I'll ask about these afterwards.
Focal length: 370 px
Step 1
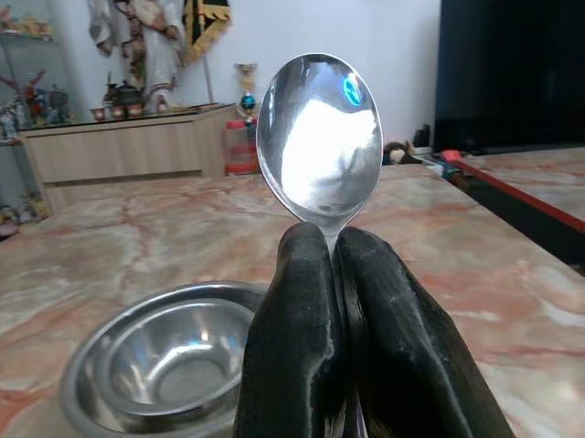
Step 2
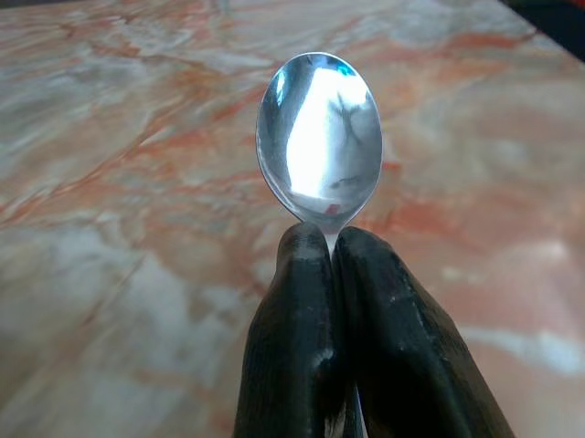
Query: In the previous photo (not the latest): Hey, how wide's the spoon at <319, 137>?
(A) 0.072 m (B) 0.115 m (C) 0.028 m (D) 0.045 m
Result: D
